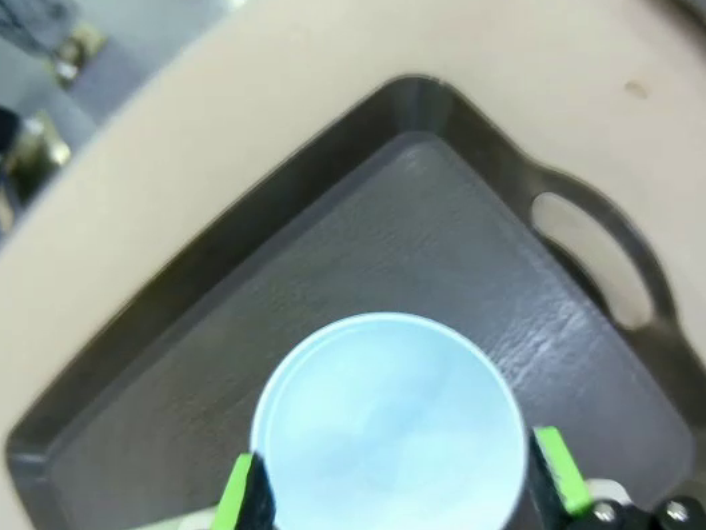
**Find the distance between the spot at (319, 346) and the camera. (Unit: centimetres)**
19.8 cm, roughly.

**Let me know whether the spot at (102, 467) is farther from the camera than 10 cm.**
Yes.

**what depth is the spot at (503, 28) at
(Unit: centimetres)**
Somewhere near 27.4 cm.

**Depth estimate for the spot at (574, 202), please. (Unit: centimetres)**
It's 21.9 cm away.

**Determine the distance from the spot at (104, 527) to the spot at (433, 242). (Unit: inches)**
The distance is about 11.1 in.

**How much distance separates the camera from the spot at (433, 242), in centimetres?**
The spot at (433, 242) sits about 25.3 cm away.

